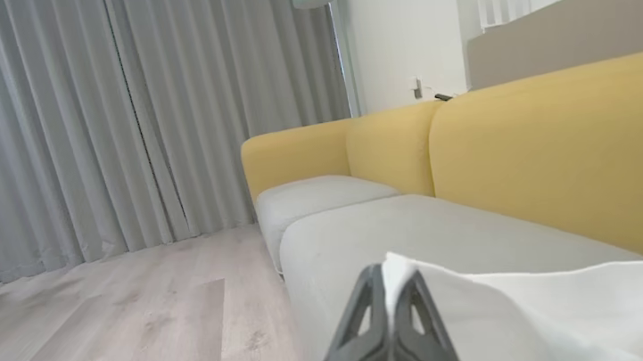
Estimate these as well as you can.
<question>Tell me the depth offset from the spot at pixel (475, 252) to the spot at pixel (265, 81). Tell me briefly.</question>
<answer>276 cm, approximately.</answer>
<question>Tell me the depth offset from the spot at pixel (586, 210) to the spot at pixel (306, 190). Tell me briefly.</question>
<answer>131 cm, approximately.</answer>
<question>Tell me the depth offset from the spot at pixel (485, 39) to the spot at pixel (349, 145). Tell me briefly.</question>
<answer>101 cm, approximately.</answer>
